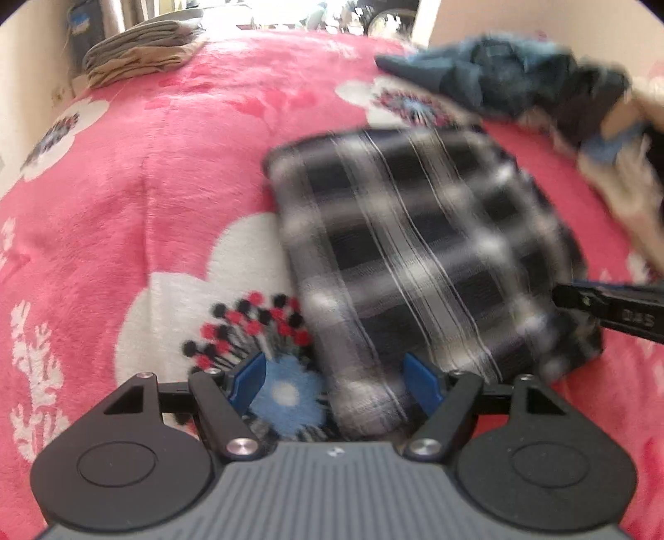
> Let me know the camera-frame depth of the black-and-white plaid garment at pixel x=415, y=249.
7.8 in
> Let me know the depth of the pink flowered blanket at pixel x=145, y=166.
9.9 in
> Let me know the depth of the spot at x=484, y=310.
6.9 in
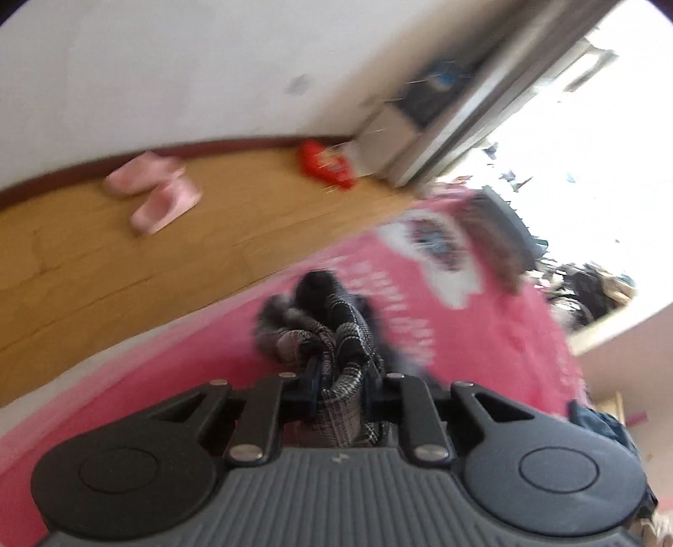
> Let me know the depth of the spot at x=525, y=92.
48.3 in
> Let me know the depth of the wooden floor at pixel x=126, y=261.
25.8 in
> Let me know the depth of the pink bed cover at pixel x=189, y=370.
8.0 in
